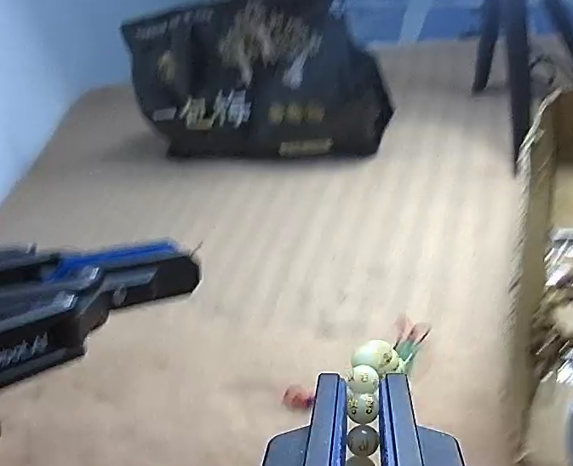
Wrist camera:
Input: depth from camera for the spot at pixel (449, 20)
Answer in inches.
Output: 24.4 inches, roughly.
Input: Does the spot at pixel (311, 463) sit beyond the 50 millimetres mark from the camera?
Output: Yep
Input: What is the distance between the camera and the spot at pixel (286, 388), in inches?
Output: The spot at pixel (286, 388) sits about 11.3 inches away.
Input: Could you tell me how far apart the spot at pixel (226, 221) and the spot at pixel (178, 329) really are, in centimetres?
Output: Approximately 10.5 centimetres.
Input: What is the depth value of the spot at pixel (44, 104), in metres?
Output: The camera is 0.679 metres from the spot at pixel (44, 104).
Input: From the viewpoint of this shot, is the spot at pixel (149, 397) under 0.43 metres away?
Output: Yep
